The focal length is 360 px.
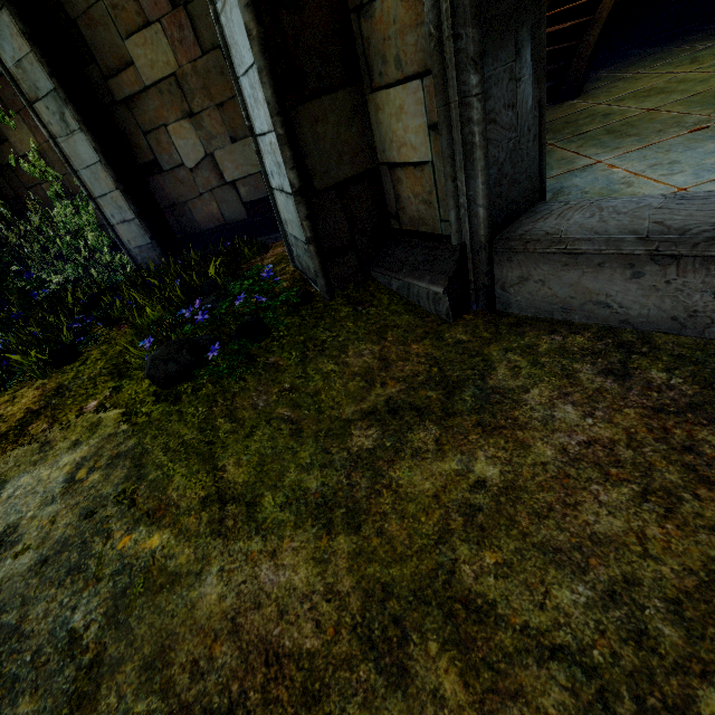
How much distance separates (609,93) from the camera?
5.32 m

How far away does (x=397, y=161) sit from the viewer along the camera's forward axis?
2645mm

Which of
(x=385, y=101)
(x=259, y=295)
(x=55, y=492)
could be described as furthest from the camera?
(x=259, y=295)

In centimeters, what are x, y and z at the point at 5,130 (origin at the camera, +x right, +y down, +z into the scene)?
(-546, -352, 554)

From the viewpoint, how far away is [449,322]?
2.65m

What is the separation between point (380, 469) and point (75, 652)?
4.77ft

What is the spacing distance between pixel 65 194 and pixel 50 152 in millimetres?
601

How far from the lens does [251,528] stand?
5.53ft

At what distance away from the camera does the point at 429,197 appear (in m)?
2.57

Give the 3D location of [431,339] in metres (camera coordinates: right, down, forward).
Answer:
(0.53, -0.13, 2.54)

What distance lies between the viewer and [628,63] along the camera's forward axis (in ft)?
21.3

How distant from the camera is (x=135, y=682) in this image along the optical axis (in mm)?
1350

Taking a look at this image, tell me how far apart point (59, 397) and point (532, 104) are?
4223 mm

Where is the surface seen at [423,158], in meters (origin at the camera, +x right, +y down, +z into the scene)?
(0.45, -1.35, 2.43)

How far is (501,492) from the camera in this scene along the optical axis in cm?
157

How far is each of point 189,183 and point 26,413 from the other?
11.9ft

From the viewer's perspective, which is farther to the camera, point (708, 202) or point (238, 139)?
point (238, 139)

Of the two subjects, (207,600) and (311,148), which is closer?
(207,600)

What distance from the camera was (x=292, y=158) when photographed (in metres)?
2.41

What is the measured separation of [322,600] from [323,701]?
0.29m

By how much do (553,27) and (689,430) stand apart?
8299 millimetres

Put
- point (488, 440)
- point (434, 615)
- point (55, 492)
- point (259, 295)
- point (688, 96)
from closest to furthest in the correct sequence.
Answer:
point (434, 615), point (488, 440), point (55, 492), point (259, 295), point (688, 96)

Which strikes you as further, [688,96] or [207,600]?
[688,96]
